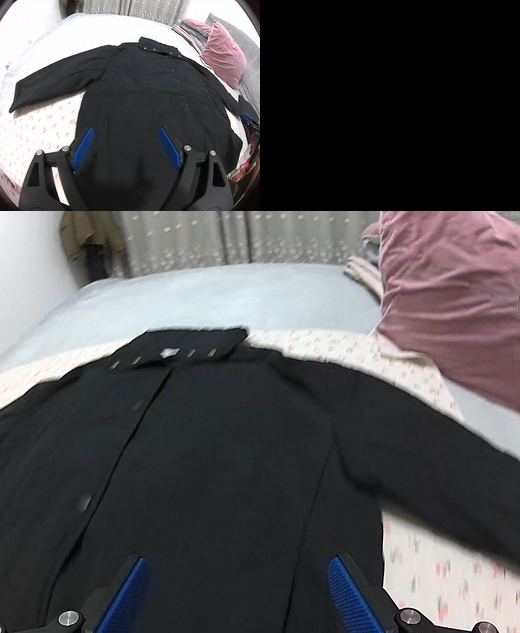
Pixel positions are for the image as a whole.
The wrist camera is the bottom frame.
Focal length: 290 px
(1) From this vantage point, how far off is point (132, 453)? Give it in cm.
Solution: 34.5 centimetres
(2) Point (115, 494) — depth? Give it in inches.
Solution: 11.7 inches
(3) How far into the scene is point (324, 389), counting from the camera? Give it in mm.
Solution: 395 millimetres
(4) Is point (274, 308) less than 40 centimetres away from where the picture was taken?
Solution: no
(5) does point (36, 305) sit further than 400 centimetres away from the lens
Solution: no
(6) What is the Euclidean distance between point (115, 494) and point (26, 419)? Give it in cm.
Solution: 32.5 centimetres
